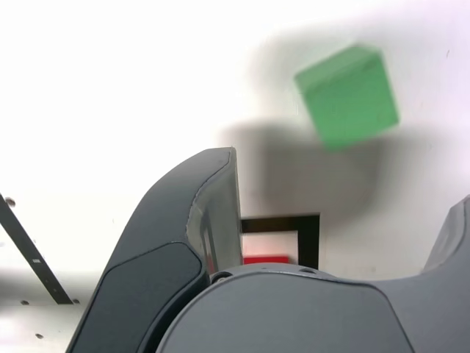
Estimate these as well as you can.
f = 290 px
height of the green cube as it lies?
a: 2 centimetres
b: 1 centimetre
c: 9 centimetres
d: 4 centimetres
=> d: 4 centimetres
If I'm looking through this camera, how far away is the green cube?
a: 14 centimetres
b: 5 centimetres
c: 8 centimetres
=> a: 14 centimetres
